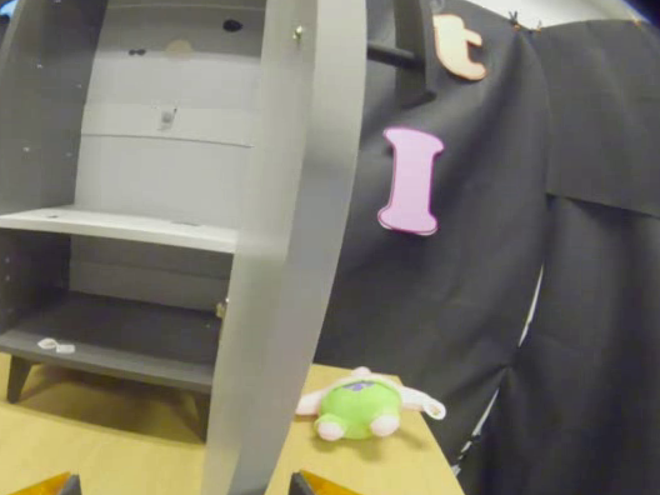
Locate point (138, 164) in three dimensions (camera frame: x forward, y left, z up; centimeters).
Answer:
(63.7, 32.0, 17.9)

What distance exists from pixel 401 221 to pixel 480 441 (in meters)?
0.742

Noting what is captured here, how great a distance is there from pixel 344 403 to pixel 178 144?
56.5 centimetres

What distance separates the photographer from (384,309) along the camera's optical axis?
925 mm

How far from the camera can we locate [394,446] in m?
0.622

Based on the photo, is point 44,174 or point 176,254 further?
point 176,254

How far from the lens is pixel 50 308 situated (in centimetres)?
54.1

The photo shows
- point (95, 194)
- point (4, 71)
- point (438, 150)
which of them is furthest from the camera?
point (438, 150)

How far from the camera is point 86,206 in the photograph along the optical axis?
0.616m

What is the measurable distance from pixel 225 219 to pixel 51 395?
46.0 centimetres

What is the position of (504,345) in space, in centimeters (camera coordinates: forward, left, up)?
(100.1, -49.6, -26.0)

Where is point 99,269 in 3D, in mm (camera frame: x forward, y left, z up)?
(640, 415, -34)

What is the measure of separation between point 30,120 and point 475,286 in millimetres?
984

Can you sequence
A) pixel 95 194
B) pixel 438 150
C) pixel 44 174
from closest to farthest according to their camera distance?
pixel 44 174 < pixel 95 194 < pixel 438 150

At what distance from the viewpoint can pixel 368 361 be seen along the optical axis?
0.937 meters

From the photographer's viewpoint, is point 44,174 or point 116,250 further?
point 116,250

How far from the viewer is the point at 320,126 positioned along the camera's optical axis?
0.101 metres

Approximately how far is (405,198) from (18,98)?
772 millimetres

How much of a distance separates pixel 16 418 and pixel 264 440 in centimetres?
55.8

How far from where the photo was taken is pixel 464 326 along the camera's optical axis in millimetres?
971

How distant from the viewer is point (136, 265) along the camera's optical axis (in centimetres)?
65.5

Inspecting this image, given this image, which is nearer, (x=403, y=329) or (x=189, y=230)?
(x=189, y=230)

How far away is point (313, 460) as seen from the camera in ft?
1.768
